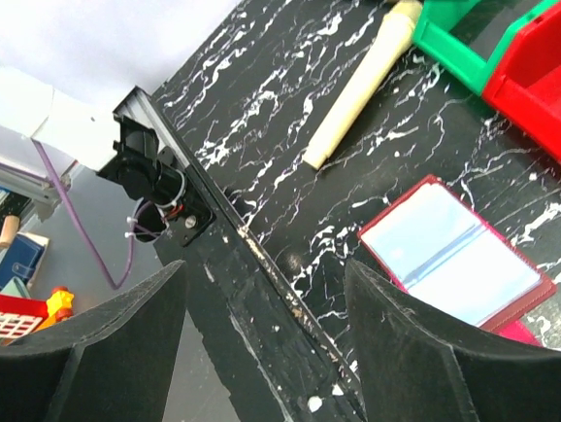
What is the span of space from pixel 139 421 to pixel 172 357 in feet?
0.106

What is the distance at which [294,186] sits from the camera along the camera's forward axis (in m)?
0.502

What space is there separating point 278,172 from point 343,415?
0.304m

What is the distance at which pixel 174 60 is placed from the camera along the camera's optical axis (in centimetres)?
78.9

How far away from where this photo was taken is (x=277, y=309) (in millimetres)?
453

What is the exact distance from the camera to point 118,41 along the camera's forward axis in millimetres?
710

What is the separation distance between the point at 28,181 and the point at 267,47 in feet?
1.806

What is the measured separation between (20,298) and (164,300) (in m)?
0.628

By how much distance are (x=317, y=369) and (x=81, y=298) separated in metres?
0.449

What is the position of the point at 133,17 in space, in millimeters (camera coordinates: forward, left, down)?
(695, 271, -357)

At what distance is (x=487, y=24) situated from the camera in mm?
433

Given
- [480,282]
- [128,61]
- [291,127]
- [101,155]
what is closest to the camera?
[480,282]

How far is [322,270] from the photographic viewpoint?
1.439ft

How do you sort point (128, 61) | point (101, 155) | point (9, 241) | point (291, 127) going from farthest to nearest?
1. point (9, 241)
2. point (128, 61)
3. point (291, 127)
4. point (101, 155)

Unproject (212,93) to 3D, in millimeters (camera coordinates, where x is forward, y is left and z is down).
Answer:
(662, 119, -203)

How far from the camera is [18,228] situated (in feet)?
2.736

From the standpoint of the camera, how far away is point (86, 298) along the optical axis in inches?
24.79

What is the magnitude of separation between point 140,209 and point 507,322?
0.541m

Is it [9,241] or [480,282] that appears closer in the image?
[480,282]

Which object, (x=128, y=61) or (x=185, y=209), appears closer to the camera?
(x=185, y=209)

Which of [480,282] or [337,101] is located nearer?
[480,282]

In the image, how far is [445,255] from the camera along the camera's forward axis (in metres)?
0.371

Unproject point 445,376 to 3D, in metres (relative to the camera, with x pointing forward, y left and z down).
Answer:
(0.066, -0.029, 0.029)
